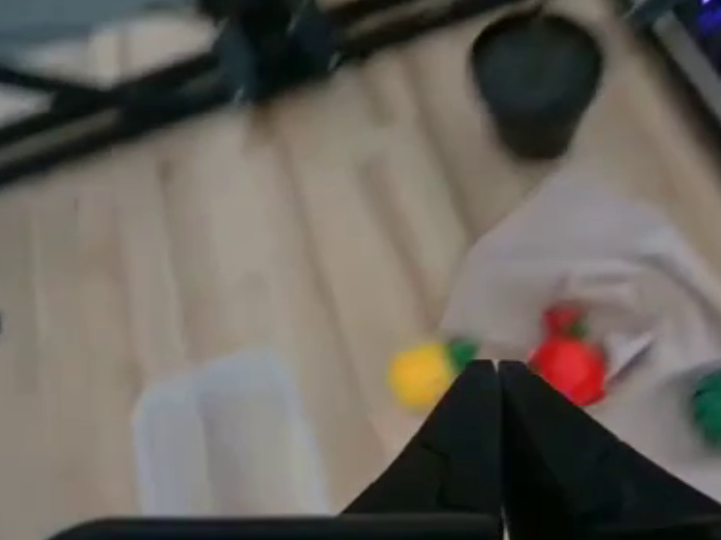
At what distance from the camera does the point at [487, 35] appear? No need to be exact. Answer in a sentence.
The camera is 56 centimeters from the point at [487, 35].
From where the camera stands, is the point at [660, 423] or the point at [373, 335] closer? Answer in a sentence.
Pretty sure it's the point at [660, 423].
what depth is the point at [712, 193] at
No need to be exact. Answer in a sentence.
I'd say 54 centimeters.
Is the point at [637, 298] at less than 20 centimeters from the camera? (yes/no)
No.
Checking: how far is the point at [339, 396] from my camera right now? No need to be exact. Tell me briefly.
Around 54 centimeters.
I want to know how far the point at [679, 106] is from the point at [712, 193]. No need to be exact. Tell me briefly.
10 centimeters
